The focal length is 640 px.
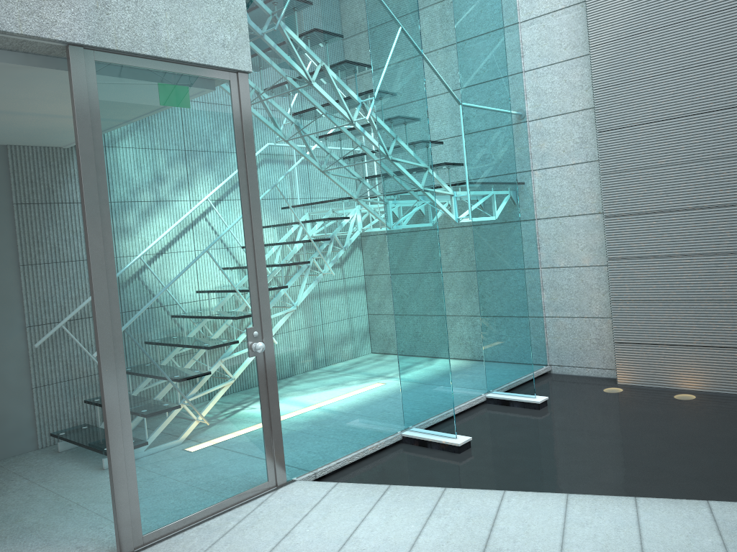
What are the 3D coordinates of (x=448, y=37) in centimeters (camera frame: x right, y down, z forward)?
(56, -151, 445)

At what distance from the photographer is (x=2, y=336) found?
407cm

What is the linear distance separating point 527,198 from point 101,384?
3657mm

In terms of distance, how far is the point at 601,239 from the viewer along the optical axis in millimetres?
4894

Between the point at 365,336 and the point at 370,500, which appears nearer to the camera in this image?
the point at 370,500

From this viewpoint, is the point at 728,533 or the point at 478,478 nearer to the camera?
the point at 728,533

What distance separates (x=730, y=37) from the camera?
13.3 ft

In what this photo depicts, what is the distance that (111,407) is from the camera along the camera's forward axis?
254cm

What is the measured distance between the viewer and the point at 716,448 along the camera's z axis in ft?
10.8

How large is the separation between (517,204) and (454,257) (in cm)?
55

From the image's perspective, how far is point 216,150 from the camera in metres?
2.98

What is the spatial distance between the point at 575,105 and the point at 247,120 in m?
2.91

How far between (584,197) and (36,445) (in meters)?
4.29

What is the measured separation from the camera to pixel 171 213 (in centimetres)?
280

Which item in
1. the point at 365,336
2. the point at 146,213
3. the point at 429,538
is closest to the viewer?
the point at 429,538

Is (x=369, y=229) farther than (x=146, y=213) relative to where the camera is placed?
Yes

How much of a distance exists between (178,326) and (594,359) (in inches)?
136

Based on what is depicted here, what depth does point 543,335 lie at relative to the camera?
523 centimetres

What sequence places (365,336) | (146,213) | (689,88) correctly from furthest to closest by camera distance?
1. (689,88)
2. (365,336)
3. (146,213)

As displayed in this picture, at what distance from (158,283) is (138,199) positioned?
366 millimetres

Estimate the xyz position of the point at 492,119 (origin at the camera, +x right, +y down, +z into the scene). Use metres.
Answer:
(0.85, -0.92, 4.37)

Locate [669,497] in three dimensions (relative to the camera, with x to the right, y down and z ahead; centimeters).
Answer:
(131, 106, 277)

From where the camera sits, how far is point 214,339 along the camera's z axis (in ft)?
9.59
